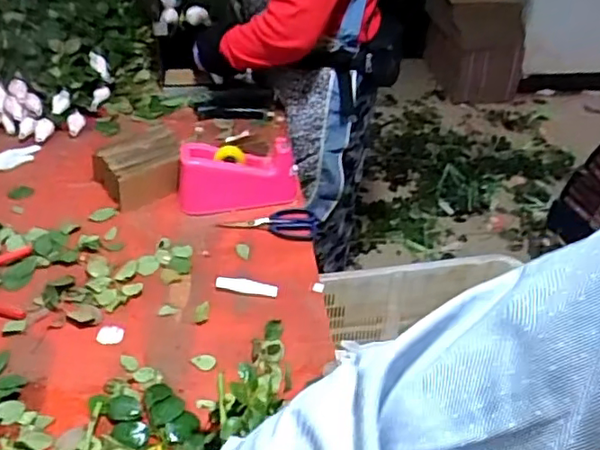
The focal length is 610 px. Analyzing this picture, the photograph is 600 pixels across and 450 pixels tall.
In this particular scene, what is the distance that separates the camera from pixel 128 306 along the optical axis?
874 mm

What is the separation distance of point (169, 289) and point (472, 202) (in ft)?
6.539

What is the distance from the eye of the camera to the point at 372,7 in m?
1.446

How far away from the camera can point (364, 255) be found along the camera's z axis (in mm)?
2330

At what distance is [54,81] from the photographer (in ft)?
4.435

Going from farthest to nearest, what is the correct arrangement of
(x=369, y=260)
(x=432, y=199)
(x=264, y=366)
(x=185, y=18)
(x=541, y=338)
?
(x=432, y=199) → (x=369, y=260) → (x=185, y=18) → (x=264, y=366) → (x=541, y=338)

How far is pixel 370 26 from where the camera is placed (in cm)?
150.2

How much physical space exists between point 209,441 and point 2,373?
0.980ft

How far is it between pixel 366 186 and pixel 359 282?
1.127 meters

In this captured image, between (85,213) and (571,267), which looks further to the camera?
(85,213)

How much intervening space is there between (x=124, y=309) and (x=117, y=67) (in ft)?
2.564

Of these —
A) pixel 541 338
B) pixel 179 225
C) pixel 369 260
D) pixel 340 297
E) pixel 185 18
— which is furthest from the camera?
pixel 369 260

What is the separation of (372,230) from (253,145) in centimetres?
136.9

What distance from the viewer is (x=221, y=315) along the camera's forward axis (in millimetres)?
872

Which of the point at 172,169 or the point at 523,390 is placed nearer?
the point at 523,390

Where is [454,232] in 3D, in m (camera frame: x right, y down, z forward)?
(0.609, 0.030, 2.430)

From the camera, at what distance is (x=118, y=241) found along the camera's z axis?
0.989 metres

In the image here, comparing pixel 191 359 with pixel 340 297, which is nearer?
pixel 191 359

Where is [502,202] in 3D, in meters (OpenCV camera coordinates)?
(0.877, -0.100, 2.686)

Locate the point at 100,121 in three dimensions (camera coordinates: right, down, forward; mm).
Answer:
(-435, -224, 1305)

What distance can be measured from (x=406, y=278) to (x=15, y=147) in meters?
1.035

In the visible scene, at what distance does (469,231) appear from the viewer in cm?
244.7

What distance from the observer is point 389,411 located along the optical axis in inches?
12.92
